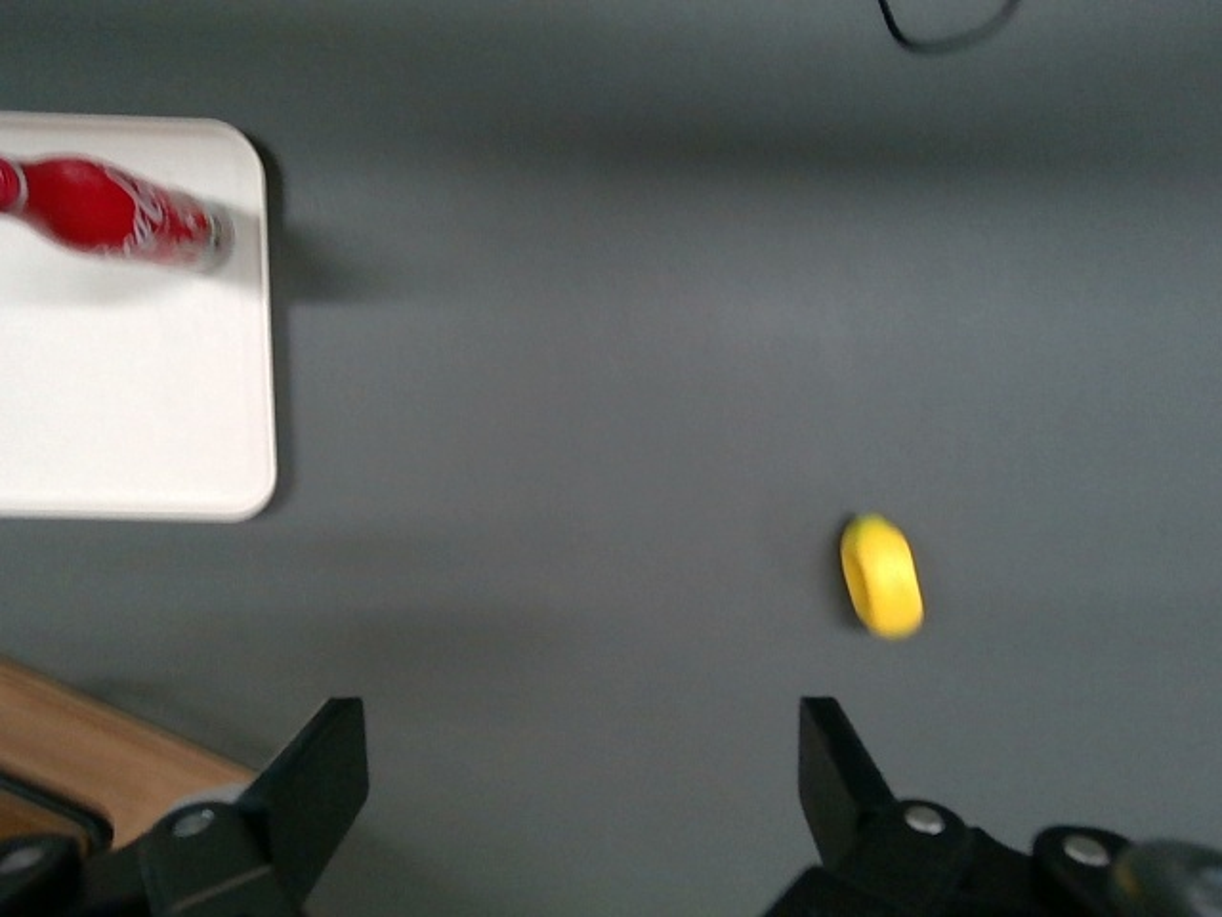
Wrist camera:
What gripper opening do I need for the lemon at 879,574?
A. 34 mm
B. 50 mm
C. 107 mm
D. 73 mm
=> B. 50 mm
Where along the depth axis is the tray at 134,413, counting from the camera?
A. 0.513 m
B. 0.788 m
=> A. 0.513 m
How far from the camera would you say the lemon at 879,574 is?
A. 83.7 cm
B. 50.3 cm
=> B. 50.3 cm
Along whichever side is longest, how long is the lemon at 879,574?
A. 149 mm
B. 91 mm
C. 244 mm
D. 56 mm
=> B. 91 mm
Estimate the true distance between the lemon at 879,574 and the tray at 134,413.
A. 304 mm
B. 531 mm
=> B. 531 mm
